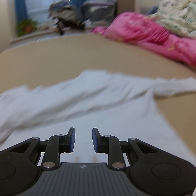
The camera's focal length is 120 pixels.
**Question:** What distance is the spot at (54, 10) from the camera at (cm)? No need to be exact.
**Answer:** 163 centimetres

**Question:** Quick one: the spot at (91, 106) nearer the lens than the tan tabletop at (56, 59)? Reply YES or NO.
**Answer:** YES

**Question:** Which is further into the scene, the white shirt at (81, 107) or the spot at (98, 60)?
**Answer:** The spot at (98, 60)

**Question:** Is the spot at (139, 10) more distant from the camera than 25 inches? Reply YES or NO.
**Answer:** YES

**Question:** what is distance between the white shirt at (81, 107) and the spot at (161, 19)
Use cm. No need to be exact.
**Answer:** 120 centimetres

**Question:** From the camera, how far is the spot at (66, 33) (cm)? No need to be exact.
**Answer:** 173 centimetres

